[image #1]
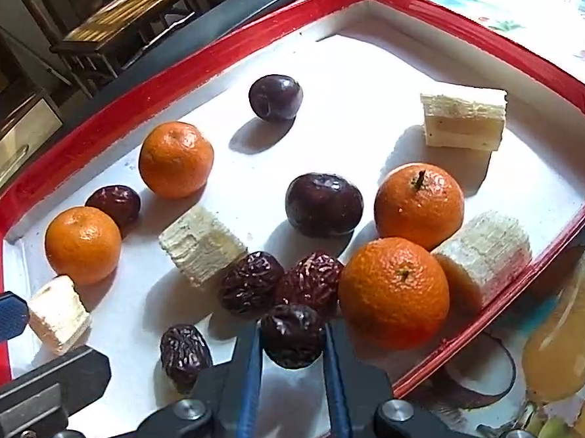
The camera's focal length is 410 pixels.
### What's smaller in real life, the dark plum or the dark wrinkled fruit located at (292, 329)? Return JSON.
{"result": "dark wrinkled fruit"}

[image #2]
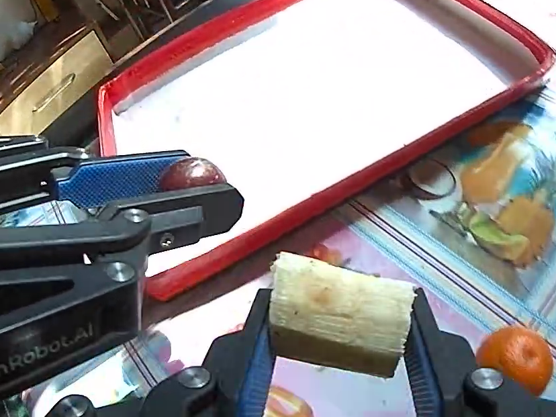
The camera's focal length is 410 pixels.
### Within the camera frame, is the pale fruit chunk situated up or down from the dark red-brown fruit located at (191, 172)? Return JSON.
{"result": "down"}

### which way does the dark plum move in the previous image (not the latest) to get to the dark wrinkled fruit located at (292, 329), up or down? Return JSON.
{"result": "down"}

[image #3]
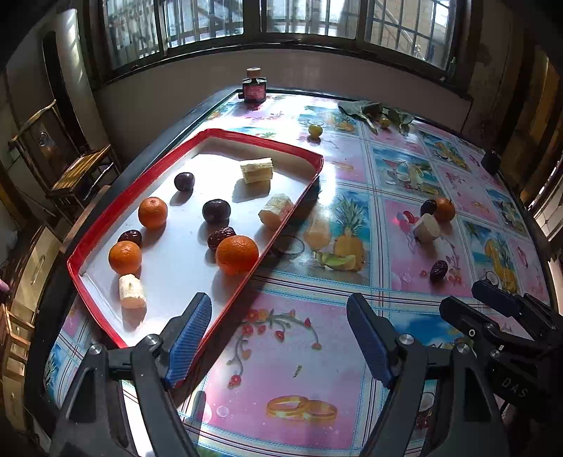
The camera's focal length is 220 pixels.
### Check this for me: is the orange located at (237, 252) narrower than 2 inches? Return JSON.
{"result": true}

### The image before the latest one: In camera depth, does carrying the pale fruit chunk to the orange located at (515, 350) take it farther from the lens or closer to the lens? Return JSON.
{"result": "farther"}

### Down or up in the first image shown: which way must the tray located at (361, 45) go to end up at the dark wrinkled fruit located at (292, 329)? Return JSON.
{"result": "down"}

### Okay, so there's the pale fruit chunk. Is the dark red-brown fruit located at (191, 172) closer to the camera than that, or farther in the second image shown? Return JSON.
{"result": "farther"}

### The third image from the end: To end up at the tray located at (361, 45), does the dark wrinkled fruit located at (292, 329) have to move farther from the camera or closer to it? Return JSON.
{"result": "farther"}

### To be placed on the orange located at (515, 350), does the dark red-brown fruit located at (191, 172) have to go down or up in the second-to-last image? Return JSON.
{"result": "down"}

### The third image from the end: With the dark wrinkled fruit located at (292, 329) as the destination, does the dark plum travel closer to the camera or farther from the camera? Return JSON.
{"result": "closer"}

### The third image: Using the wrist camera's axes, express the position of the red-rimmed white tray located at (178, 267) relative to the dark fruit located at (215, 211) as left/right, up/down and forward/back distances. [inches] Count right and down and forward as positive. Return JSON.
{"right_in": -1.3, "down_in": 2.1, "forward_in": -0.6}

